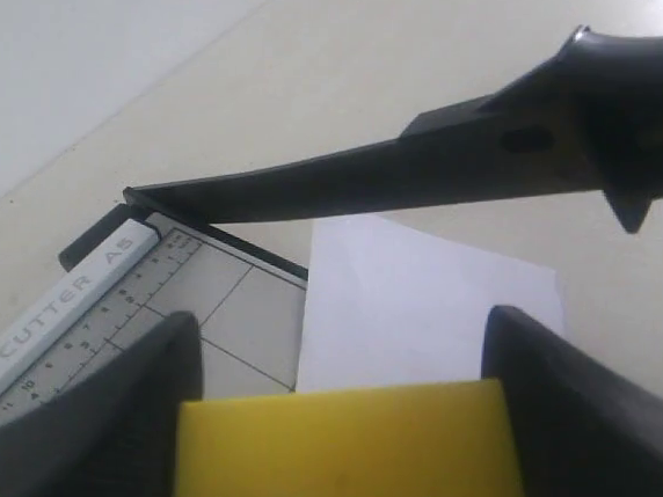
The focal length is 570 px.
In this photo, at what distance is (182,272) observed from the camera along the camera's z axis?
0.907 feet

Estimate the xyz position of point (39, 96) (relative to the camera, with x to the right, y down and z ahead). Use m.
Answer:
(-0.185, -0.097, 0.365)

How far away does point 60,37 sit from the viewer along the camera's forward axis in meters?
0.360

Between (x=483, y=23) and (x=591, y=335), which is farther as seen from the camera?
(x=483, y=23)

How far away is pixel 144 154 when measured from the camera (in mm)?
392

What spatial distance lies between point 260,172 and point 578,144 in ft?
0.445

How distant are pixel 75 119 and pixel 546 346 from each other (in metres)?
0.376

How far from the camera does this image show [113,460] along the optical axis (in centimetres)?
8.4

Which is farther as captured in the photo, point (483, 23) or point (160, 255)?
point (483, 23)

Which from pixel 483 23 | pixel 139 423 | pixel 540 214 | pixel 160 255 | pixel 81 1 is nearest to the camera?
pixel 139 423

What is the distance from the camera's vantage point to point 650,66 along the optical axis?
116 mm

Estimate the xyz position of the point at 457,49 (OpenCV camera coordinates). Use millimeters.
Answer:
(96, -152, 429)

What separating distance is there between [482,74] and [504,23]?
0.073m

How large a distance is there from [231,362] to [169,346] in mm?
134

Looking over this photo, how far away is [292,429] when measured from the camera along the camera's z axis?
72 millimetres

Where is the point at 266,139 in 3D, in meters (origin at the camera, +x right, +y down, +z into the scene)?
(-0.045, -0.075, 0.388)

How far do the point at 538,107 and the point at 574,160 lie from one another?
16 millimetres

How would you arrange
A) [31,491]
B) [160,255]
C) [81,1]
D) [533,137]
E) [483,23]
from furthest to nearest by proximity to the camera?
[483,23] > [81,1] > [160,255] > [533,137] > [31,491]

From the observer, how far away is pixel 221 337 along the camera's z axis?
9.88 inches

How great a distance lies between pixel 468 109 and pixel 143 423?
113 millimetres

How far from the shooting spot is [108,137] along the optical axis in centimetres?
40.6

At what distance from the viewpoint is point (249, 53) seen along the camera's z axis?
463 millimetres

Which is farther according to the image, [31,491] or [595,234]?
[595,234]
